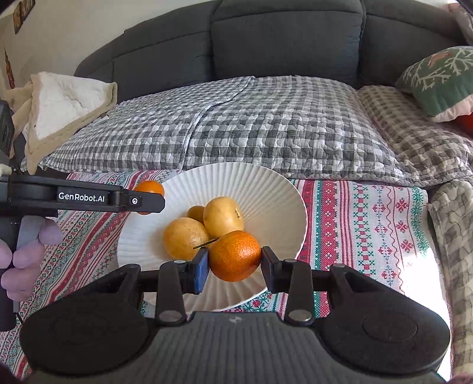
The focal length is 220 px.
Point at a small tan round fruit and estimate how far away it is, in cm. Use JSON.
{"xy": [184, 234], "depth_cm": 21.6}
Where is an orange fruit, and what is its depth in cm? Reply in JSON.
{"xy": [235, 255], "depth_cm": 12.6}
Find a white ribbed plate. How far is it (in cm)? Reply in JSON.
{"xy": [271, 204], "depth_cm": 24.8}
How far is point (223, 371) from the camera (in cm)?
3.6
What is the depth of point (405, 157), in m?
0.26
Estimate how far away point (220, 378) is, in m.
0.03
